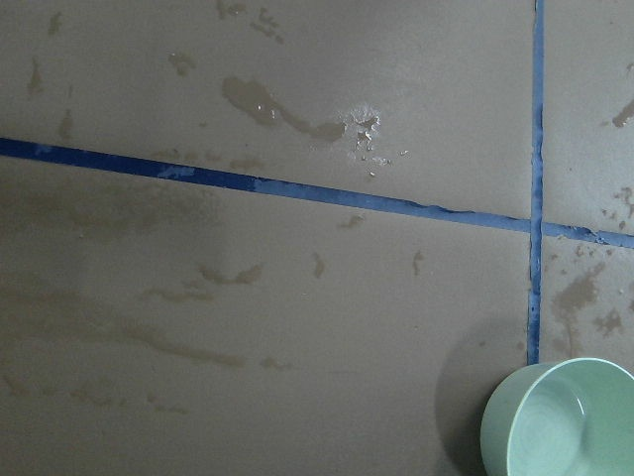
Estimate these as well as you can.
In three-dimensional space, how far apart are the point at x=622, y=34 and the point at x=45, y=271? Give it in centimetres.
~47.3 centimetres.

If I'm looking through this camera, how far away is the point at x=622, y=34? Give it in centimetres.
~38.9 centimetres.

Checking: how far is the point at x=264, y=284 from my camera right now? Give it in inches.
~11.3 inches.

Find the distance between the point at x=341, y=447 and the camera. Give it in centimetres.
~28.9 centimetres.

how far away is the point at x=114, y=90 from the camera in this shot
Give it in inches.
~10.8 inches.

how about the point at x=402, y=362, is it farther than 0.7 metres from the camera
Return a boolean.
False

